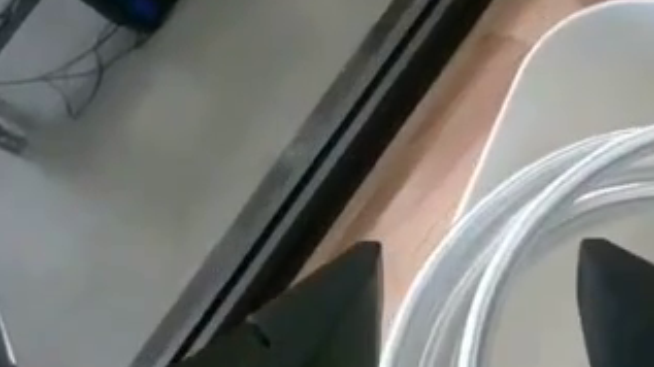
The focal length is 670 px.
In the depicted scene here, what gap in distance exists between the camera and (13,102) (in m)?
3.24

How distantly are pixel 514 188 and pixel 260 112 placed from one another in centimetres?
195.3

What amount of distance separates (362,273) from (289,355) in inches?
0.99

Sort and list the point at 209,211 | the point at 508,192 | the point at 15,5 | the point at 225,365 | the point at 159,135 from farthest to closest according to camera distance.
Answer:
the point at 15,5 → the point at 159,135 → the point at 209,211 → the point at 508,192 → the point at 225,365

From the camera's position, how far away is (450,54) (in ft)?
0.99

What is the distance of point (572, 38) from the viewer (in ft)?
0.54

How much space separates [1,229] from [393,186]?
2765mm

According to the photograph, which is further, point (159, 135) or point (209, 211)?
point (159, 135)

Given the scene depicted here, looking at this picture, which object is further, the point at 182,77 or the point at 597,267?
the point at 182,77

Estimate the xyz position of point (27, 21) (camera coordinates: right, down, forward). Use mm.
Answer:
(-1465, -807, 3473)

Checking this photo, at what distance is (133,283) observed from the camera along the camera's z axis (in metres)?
2.09

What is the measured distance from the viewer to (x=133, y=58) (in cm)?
272.9

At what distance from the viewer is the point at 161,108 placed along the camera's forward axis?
7.994 ft

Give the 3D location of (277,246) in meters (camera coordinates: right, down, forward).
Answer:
(-0.020, 0.027, 0.297)

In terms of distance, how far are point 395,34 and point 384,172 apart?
0.07 m

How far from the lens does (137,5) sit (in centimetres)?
263.0

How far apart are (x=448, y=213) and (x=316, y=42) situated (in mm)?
1844

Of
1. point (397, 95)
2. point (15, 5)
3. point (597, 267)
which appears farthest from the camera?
point (15, 5)

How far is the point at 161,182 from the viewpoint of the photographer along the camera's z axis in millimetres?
2235

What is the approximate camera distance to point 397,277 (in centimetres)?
27.0

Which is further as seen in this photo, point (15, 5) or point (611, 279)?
point (15, 5)

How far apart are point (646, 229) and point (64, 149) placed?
2.78 m

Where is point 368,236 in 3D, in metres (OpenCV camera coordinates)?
(0.019, 0.022, 0.289)
